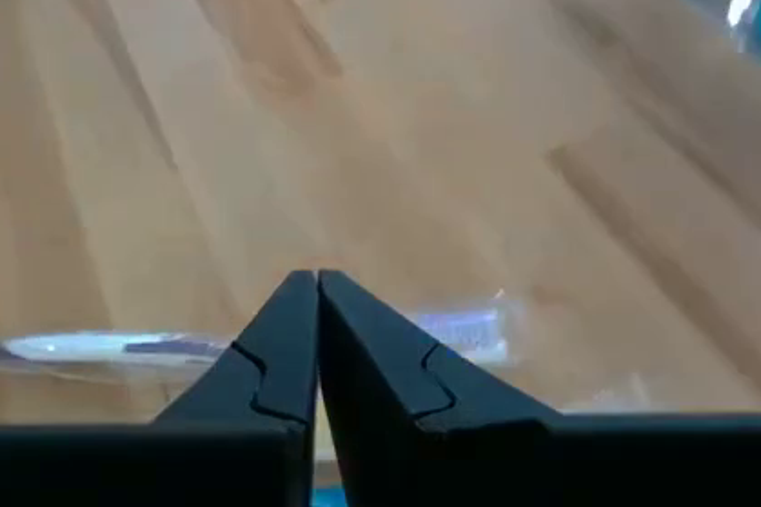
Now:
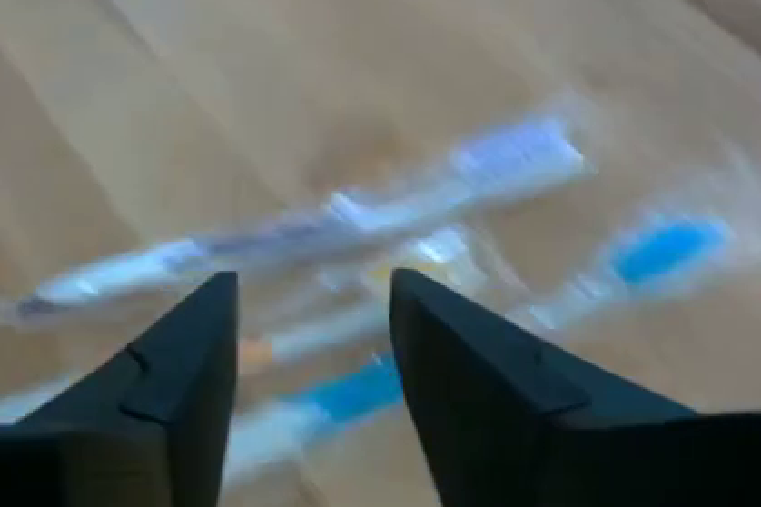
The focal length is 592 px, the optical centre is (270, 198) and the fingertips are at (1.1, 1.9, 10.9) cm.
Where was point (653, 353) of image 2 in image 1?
out of view
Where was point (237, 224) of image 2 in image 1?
[199, 330]
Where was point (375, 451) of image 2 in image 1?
out of view
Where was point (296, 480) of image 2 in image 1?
out of view
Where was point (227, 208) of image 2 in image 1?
[195, 316]
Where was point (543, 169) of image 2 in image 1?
[476, 352]
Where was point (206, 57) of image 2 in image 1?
[221, 188]
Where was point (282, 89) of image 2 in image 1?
[276, 231]
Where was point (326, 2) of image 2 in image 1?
[333, 172]
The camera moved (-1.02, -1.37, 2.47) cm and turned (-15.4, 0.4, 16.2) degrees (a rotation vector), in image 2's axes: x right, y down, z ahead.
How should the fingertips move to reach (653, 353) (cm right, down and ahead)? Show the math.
In image 1: out of view, so can't triangulate
Depth ≈ 15.8 cm
Right of the camera ≈ 10.4 cm
Down from the camera ≈ 4.2 cm
From the fingertips = (right, down, depth) - fingertips = (10.4, 4.2, 15.8) - (1.1, 1.9, 10.9) = (9.3, 2.3, 4.9) cm
If I closed now, would that point be between the fingertips? no
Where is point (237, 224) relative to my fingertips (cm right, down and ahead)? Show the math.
In image 1: (199, 330)
Lens distortion: small
Without the rotation = (199, 330) rotated by (15.4, -0.4, -16.2) degrees = (213, 186)
Disparity in y = 186 - 224 = -38 px
Pixels from centre = 186 - 198 = -12 px
Depth = (focal length * move down - pixels from centre * move ahead) / disparity = (592 * (-1.37) - (-12) * 2.47) / (-38) = (-811.04 - (-29.64)) / (-38) = -781.4 / (-38) = 20.6 cm
Right of the camera = (x - centre x) * depth / focal length = (237 - 270) * 20.6 / 592 = -1.1 cm
Down from the camera = (y - centre y) * depth / focal length = (224 - 198) * 20.6 / 592 = 0.9 cm
From the fingertips = (right, down, depth) - fingertips = (-1.1, 0.9, 20.6) - (1.1, 1.9, 10.9) = (-2.2, -1.0, 9.7) cm
If I closed now, would that point be between the fingertips? no
